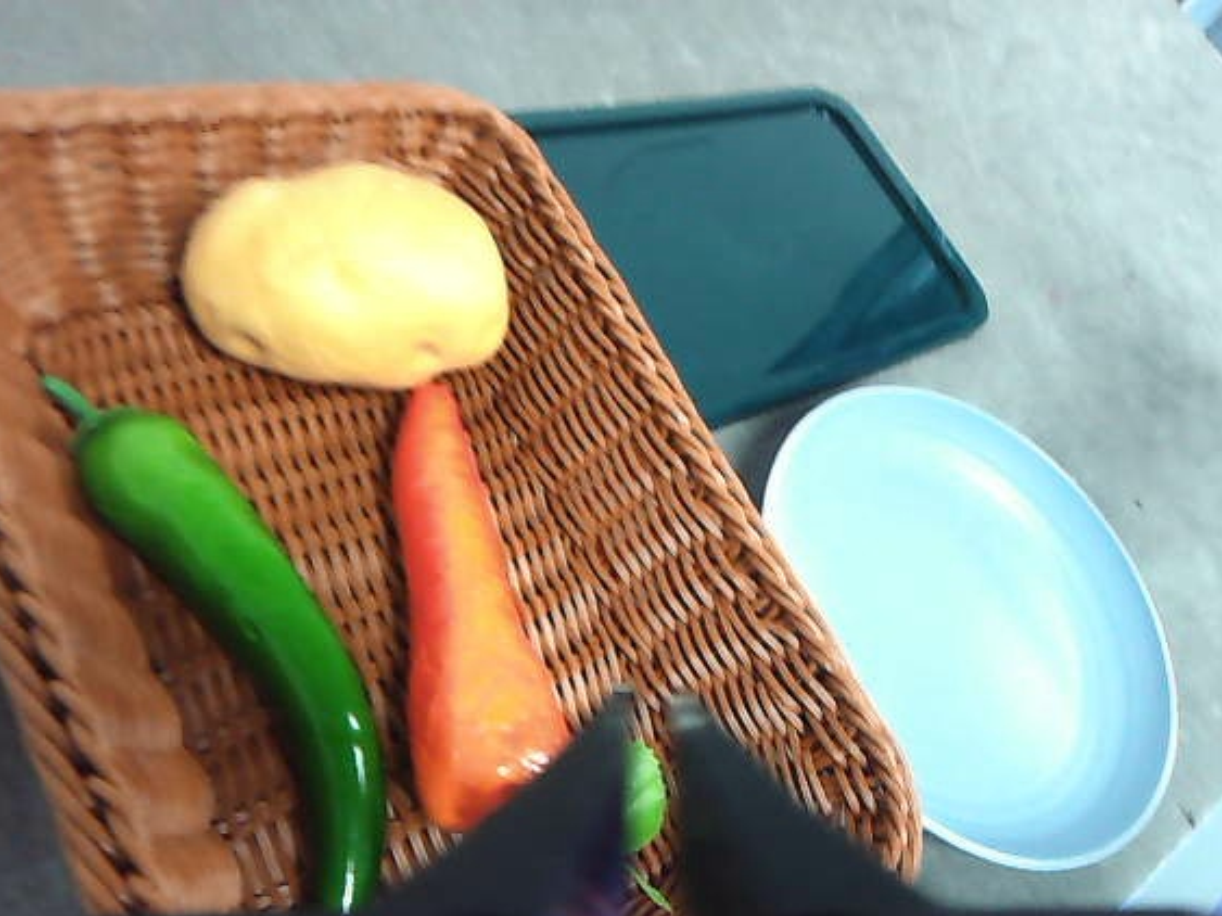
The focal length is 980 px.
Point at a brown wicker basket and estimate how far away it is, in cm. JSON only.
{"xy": [658, 524], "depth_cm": 31.4}
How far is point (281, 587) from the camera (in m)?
0.254
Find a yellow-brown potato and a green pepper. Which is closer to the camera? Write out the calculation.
Yellow-brown potato: at (348, 276), depth ≈ 27.7 cm
Green pepper: at (248, 598), depth ≈ 25.1 cm
Depths: 25.1 < 27.7
Closer: green pepper
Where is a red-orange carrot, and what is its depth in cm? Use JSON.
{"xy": [463, 628], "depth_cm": 26.8}
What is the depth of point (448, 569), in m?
0.278
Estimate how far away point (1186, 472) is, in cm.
54.3
